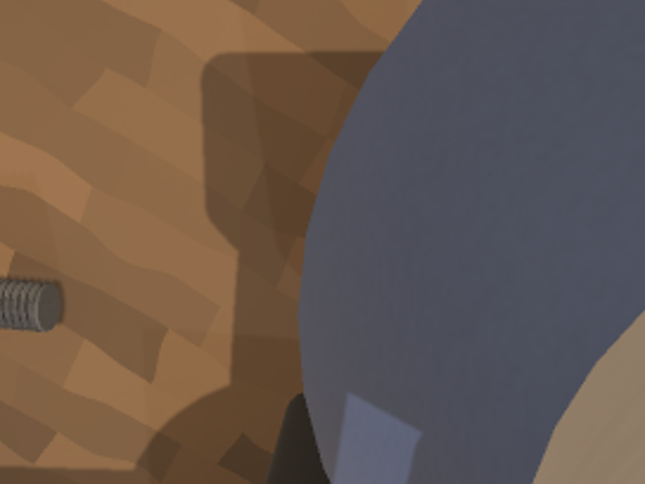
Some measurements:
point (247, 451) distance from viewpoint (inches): 6.4
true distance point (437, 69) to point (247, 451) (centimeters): 12.3
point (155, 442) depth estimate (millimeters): 167
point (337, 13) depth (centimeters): 14.5
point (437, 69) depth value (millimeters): 50
